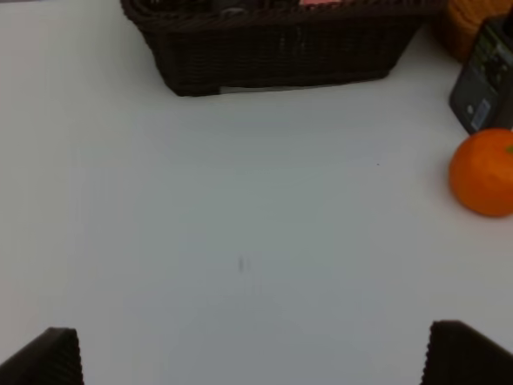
What's the along-axis gap between the gripper tips and the bottle at <481, 100> (centimetres)? Answer: 38.7
How far are you from the brown basket at <349, 41>? Measure from the fingertips. [centimetres] Answer: 43.8
Report the distance the orange at <481, 167> lies ahead of the fingertips along the gripper's heading. [centimetres] Answer: 31.9
Tell me whether the bottle at <481, 100> sits left of the fingers. Answer: No.
The orange at <481, 167>, left or right of the fingertips, and how much (centimetres)? Count left as positive. Answer: -20.0
